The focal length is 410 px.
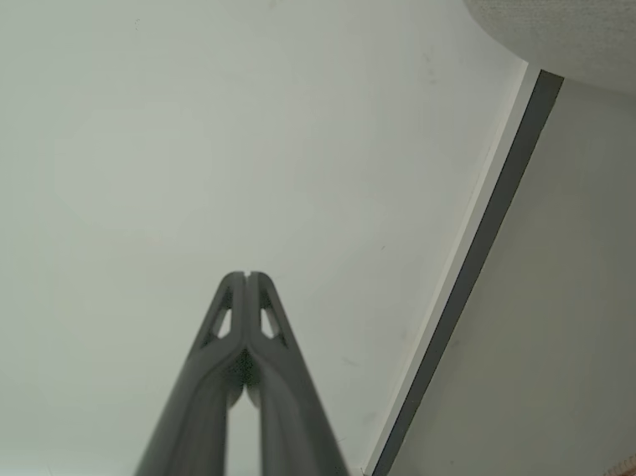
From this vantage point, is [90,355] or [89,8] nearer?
[89,8]

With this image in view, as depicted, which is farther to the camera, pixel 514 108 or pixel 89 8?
pixel 514 108

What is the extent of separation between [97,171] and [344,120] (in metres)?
0.374

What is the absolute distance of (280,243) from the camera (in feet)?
2.273

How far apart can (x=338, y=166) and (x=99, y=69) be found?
365mm

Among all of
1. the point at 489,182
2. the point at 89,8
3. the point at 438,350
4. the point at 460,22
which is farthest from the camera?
the point at 438,350

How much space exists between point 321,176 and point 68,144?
0.379 metres

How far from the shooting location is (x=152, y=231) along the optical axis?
2.090 feet

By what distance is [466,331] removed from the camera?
826 mm

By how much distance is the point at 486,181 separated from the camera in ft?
2.321

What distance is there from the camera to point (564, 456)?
0.603 metres

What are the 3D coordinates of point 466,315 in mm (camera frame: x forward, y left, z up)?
(829, -279, -151)

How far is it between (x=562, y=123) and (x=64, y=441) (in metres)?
1.134

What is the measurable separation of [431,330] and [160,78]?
0.664 meters

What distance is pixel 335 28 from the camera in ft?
1.827

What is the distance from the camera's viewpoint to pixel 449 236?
75.3cm

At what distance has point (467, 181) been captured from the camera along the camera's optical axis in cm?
70.8

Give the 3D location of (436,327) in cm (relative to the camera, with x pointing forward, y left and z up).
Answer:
(83.8, -22.8, -17.7)

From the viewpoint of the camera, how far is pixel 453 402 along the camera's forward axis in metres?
0.840

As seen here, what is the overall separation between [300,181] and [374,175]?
11.6cm

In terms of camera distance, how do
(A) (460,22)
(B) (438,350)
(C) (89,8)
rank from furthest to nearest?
1. (B) (438,350)
2. (A) (460,22)
3. (C) (89,8)

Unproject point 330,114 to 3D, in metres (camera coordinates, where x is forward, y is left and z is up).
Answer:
(0.609, -0.015, 0.179)

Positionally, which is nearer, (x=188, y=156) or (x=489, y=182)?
(x=188, y=156)
